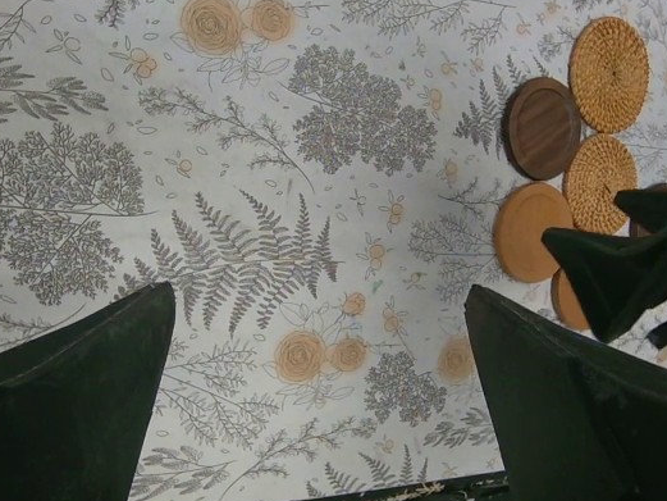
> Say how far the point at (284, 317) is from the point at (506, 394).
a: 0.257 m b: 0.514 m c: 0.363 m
a
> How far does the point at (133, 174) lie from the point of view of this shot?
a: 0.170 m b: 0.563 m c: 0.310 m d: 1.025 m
c
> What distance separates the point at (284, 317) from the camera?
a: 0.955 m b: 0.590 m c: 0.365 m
c
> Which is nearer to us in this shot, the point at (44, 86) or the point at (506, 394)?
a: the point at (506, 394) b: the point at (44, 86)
a
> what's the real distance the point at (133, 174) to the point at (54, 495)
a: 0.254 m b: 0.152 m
a
